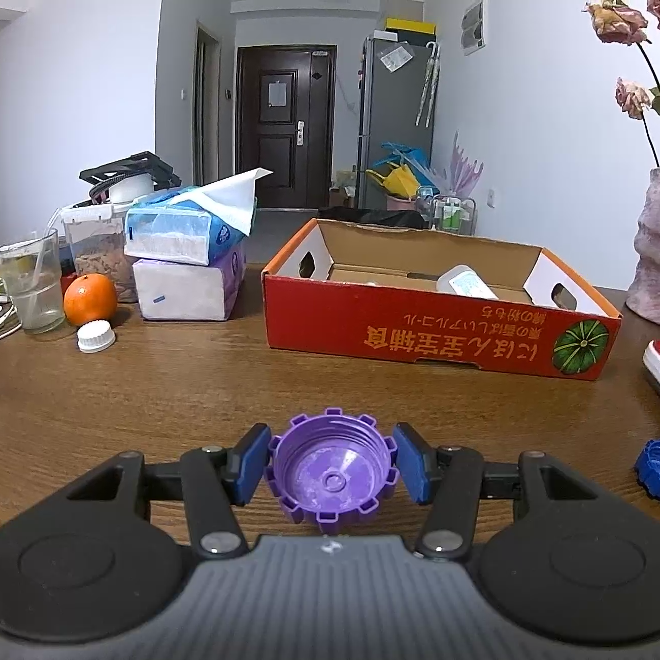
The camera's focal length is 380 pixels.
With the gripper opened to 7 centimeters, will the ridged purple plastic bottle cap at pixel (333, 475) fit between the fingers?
Yes
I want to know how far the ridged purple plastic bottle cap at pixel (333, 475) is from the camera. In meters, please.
0.15 meters
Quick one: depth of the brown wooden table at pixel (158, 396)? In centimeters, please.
27 centimeters
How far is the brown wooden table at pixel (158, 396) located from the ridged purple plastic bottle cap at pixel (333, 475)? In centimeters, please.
19 centimeters
